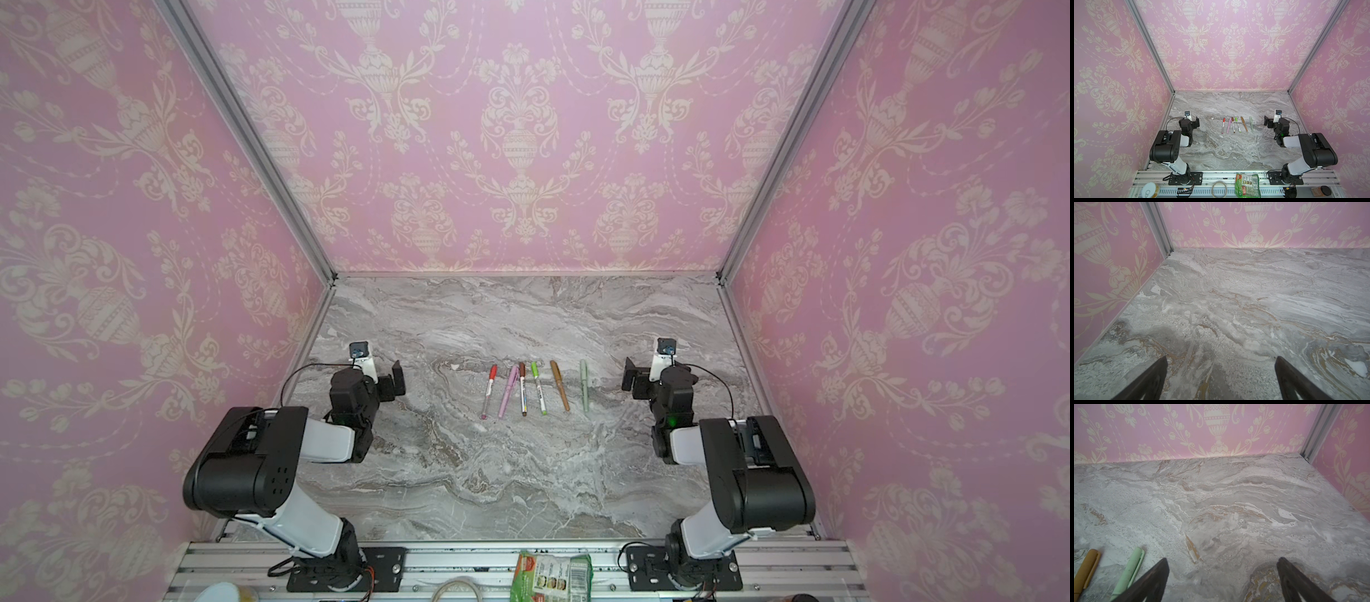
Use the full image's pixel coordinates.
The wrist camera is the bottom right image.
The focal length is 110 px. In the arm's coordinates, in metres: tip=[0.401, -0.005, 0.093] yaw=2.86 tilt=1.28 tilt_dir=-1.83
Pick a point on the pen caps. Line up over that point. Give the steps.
Pen caps: at (1135, 558)
Where the gripper would land: (1224, 587)
Error right in the image ≈ -0.137 m
Error up in the image ≈ 0.030 m
Image right, in the arm's axes = (cos(yaw), sin(yaw)) = (cos(2.86), sin(2.86)) = (-0.961, 0.278)
Image up, in the arm's axes = (-sin(yaw), cos(yaw)) = (-0.278, -0.961)
Move = error right * image right + error up * image up = -0.137 * (-0.961, 0.278) + 0.030 * (-0.278, -0.961) = (0.123, -0.067) m
Goal = tip + move = (0.401, -0.005) + (0.123, -0.067) = (0.524, -0.072) m
Distance to move = sqrt(0.123^2 + (-0.067)^2) = 0.140 m
Lined up already (within 0.02 m)? 0.140 >= 0.02, so no
